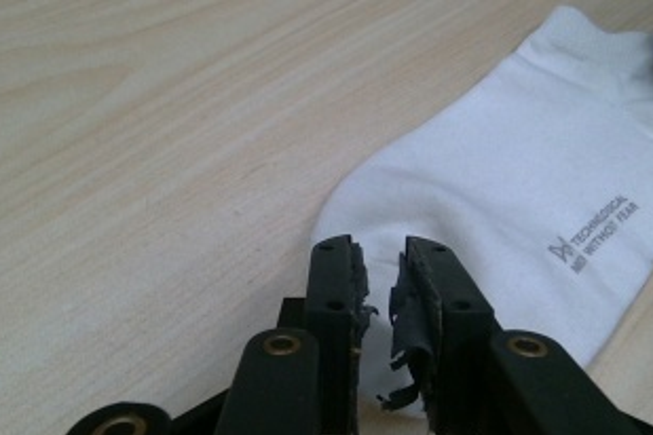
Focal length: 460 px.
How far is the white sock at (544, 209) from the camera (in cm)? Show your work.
Physical size ~ 8.3 cm
Edge pixels: (458, 101), (624, 309)
Size in the image = sqrt((624 - 458)**2 + (309 - 101)**2) = 266 px
Depth = focal length * physical size / size in the image = 460 * 8.3 / 266 = 14.4 cm
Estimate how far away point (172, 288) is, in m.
0.12
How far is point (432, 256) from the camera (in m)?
0.09
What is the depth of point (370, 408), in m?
0.11
